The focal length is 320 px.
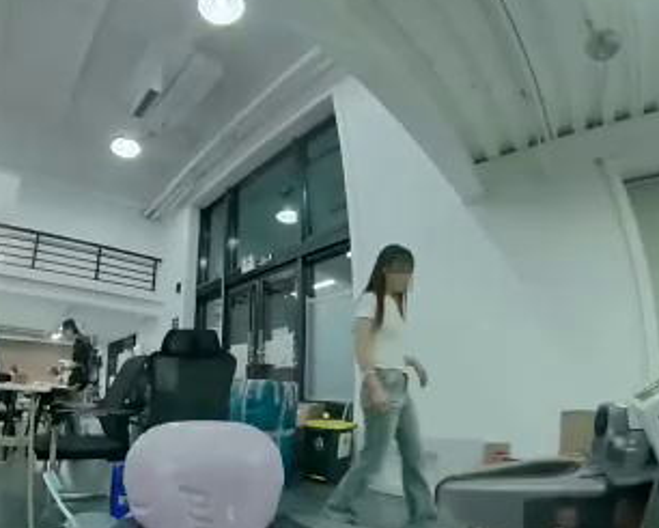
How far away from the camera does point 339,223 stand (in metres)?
4.187

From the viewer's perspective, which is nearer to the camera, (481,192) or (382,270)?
(382,270)

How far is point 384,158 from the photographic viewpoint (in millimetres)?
3571

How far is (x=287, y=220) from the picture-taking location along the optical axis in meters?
4.771

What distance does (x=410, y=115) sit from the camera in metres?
2.050

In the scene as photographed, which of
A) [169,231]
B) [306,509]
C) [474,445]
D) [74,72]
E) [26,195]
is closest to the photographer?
[306,509]

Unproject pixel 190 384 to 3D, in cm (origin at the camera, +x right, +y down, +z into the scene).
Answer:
(-70.4, 62.1, 151.3)

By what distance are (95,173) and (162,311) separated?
9.986ft

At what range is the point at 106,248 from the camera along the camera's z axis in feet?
17.489

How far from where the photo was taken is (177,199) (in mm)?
6020

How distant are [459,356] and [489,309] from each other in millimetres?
422

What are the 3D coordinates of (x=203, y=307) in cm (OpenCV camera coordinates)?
(-222.2, 71.9, 556.7)

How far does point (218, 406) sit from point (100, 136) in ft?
18.341

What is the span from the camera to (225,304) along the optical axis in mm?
5038

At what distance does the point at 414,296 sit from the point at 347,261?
1144 mm

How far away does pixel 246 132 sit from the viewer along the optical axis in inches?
198.63

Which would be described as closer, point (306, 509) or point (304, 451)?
point (306, 509)

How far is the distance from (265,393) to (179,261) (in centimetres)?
428.8

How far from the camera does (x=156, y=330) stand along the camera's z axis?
5636 millimetres

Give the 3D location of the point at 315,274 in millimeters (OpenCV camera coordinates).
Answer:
(-168, 130, 4194)

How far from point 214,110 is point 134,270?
332.9cm

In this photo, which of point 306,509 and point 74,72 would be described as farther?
point 74,72

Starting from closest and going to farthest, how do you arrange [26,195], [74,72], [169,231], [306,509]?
[306,509], [74,72], [26,195], [169,231]
